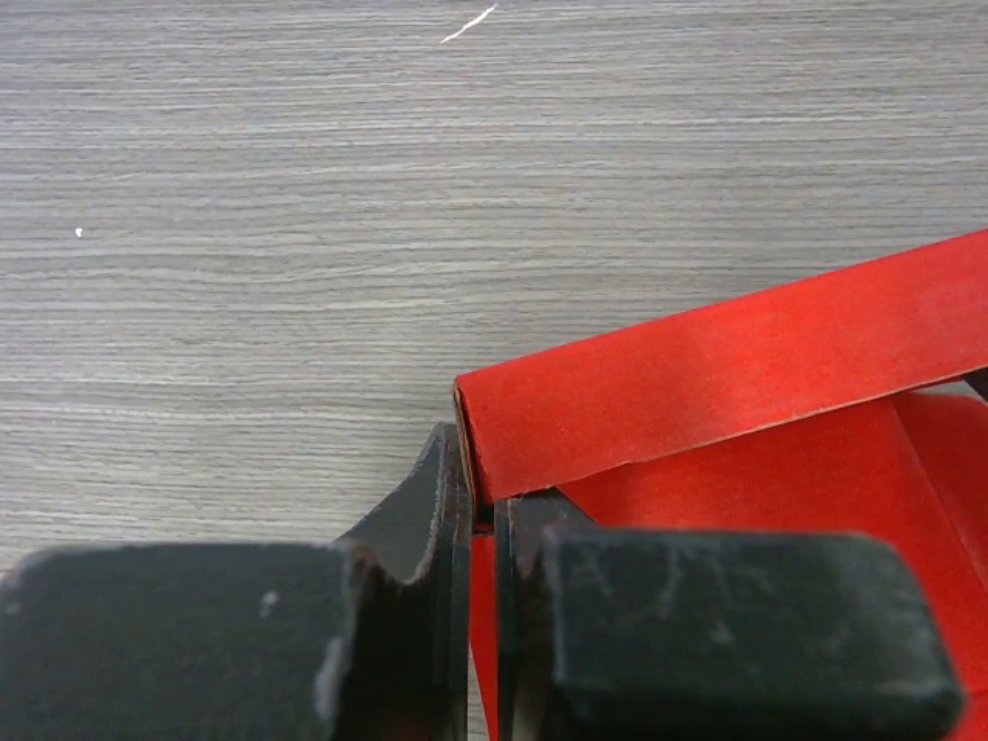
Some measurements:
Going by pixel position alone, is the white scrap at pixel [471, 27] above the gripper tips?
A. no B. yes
B.
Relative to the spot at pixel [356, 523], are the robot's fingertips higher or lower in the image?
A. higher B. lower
A.
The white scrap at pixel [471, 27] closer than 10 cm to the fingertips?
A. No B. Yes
A.
